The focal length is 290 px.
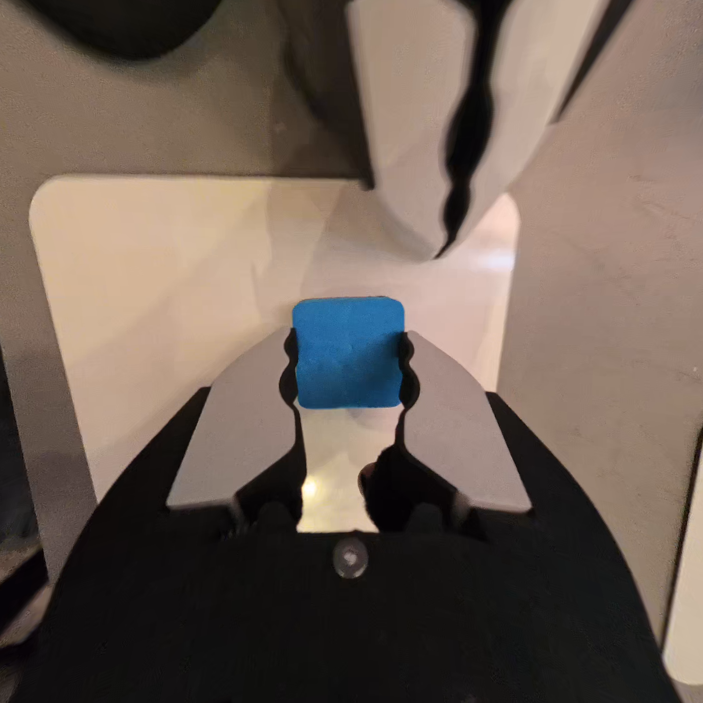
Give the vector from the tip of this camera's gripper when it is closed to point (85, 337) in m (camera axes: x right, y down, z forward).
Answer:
(-0.136, 0.001, 0.007)

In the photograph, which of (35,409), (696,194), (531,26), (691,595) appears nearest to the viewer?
(531,26)

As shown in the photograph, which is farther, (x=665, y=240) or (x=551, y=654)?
(x=665, y=240)

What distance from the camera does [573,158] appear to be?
0.439ft

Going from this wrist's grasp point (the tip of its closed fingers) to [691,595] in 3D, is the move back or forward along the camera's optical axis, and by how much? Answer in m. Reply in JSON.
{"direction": "forward", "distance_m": 0.047}

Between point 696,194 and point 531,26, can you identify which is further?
point 696,194

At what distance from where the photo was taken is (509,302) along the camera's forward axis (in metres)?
0.149

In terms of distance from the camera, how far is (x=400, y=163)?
0.086m

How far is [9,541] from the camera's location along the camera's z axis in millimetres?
182

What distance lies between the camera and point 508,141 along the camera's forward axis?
3.59 inches

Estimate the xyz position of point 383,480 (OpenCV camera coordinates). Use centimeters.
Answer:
(1.8, 7.2, 16.5)

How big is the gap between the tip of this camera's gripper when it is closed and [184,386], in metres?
0.094

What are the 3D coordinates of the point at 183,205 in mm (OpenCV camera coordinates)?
(-78, -68, 137)

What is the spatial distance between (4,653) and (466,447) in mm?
366

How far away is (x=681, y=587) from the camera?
19.0 centimetres

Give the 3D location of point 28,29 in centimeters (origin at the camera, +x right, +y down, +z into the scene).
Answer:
(-13.2, -13.2, 12.1)

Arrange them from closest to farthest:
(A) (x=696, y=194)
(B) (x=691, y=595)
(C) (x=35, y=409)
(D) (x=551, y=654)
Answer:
1. (D) (x=551, y=654)
2. (A) (x=696, y=194)
3. (C) (x=35, y=409)
4. (B) (x=691, y=595)

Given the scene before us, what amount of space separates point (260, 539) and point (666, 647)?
32.6 cm

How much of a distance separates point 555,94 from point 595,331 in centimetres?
11.6

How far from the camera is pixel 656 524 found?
18.2cm

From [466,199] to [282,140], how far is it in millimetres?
85

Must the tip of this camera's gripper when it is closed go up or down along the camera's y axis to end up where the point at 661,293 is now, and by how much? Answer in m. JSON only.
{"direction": "up", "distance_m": 0.021}

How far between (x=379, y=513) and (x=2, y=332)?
22.0 cm

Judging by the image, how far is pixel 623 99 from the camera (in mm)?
128

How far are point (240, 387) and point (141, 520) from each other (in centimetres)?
4.0

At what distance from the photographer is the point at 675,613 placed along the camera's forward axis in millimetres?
195

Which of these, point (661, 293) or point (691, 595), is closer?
point (661, 293)
